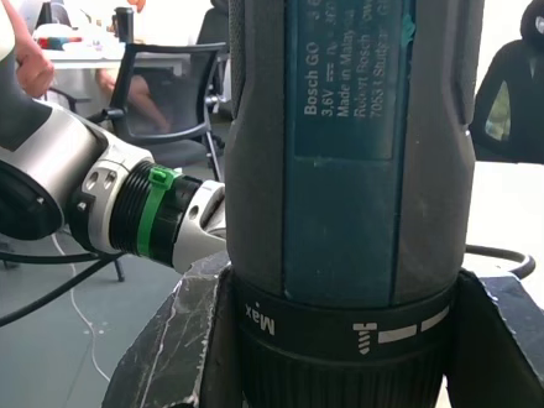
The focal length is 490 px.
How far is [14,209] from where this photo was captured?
287 millimetres

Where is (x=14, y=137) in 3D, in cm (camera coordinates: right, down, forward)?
(-14.5, -3.7, 28.3)

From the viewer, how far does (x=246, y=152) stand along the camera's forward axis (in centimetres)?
6.8

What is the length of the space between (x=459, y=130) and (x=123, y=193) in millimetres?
255

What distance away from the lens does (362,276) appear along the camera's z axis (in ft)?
0.216

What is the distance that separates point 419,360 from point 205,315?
0.112 feet

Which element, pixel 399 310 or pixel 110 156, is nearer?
pixel 399 310

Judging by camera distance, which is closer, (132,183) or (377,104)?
(377,104)

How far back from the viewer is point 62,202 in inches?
11.54

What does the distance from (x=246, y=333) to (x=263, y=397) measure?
0.042 feet

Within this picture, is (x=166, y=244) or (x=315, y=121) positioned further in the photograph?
(x=166, y=244)

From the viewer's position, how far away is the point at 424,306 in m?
0.070

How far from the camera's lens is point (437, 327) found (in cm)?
7.3

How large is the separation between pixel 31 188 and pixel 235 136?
0.251 meters

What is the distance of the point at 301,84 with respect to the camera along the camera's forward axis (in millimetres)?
62

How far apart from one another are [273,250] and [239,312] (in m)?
0.016

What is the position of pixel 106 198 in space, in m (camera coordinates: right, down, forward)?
(-0.096, -0.003, 0.291)

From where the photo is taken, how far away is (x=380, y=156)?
6.2 cm

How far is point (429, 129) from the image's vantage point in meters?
0.063

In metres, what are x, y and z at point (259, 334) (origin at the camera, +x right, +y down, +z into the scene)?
(-0.002, 0.020, 0.075)
